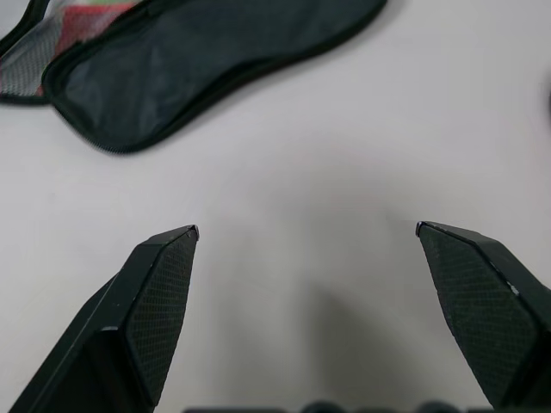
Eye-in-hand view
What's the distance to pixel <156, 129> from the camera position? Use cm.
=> 19.1 cm or so.
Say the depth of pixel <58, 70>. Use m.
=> The depth is 0.230 m.
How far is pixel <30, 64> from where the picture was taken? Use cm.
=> I'd estimate 27.7 cm.
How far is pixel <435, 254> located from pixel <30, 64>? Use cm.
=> They're about 33.1 cm apart.
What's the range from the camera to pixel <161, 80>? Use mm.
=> Its depth is about 212 mm.
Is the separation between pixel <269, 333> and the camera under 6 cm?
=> nope
